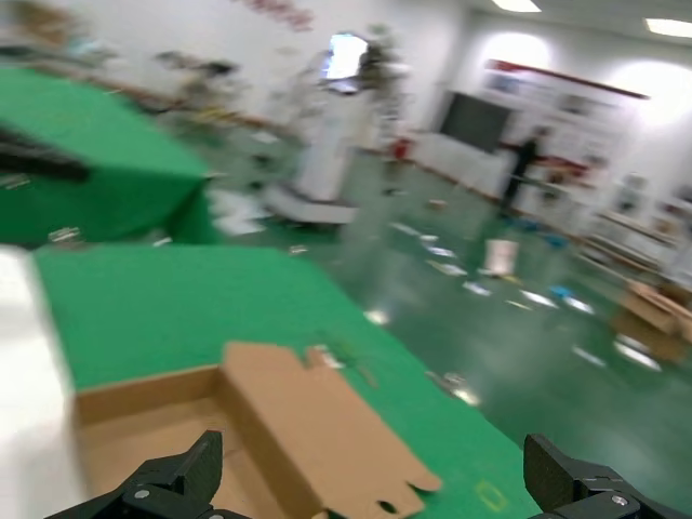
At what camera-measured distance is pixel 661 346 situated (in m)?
3.539

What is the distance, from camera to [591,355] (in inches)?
125.26

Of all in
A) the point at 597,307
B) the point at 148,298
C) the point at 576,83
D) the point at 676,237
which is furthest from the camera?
the point at 576,83

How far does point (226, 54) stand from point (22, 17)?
214.3cm

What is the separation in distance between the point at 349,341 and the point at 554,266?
474.7 cm

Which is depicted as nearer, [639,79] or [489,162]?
[639,79]

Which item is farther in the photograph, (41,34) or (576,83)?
(576,83)

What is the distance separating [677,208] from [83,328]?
6.585m

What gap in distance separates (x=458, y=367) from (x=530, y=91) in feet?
18.126

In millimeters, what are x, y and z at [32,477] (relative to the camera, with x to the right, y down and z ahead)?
(-310, 212, 412)

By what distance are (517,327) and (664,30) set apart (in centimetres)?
473.5

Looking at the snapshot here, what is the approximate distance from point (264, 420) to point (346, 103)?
298.1 centimetres

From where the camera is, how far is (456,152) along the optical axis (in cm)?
717.4

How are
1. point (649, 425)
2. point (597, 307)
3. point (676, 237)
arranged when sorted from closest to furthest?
point (649, 425) < point (597, 307) < point (676, 237)

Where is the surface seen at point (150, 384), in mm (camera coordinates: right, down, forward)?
(-244, 151, 519)

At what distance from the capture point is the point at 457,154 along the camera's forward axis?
7163mm

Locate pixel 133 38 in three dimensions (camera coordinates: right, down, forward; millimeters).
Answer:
(-2529, -2639, 4933)

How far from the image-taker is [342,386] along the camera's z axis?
0.709m

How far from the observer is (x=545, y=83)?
6.277 meters

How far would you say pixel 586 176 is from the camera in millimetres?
5976

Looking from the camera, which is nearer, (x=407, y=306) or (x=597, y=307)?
(x=407, y=306)

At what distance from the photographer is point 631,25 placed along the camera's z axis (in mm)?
5533

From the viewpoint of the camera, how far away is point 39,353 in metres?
0.550
